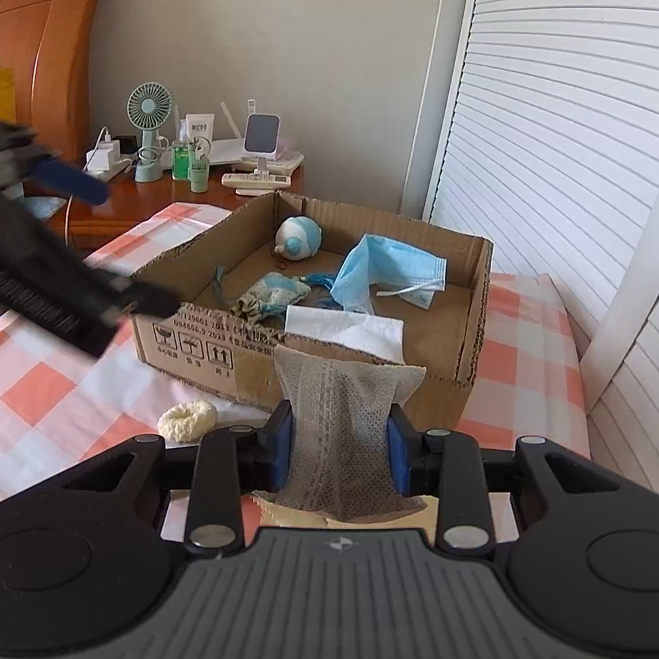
- Sweeping your eyes left to right across the picture, which one do you see second, the green fan or the blue-white round plush?
- The blue-white round plush.
- If this scene were split into depth-ordered layers for compositing, would the layer for the cream scrunchie sit above the layer for the blue-white round plush?
- Yes.
- Poking the cream scrunchie so it drifts toward the blue face mask: left or right side, as the camera sees it?
- Left.
- If the cream scrunchie gets towed away from the middle of the image, which side goes first, right or left?
- Left.
- If this photo were flipped top to bottom, which half would the green fan appear in, right or left?
- Left.
- Rebuilding this photo as paper cutout layers, should the green fan be placed in front of the blue-white round plush?
- No.
